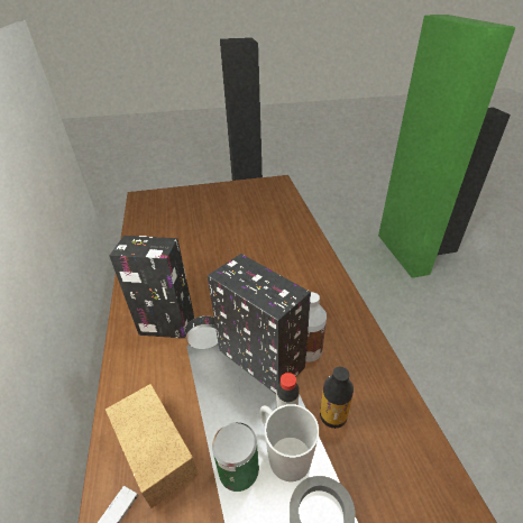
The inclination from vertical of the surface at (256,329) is 0°.
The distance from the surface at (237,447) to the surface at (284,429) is 4.9 in.
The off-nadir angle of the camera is 52°.
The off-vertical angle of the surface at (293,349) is 0°.
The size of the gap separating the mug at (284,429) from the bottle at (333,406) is 2.1 in.
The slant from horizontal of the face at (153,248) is 0°.
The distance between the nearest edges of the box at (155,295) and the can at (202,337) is 0.5 in.
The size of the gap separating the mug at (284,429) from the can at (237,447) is 0.6 in.
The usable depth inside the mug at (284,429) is 4.2 in.
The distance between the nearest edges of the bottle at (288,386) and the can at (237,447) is 3.7 in.
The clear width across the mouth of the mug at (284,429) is 3.4 in.
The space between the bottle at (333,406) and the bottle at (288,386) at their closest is 1.8 in.
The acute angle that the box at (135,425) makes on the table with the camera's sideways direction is 55°.
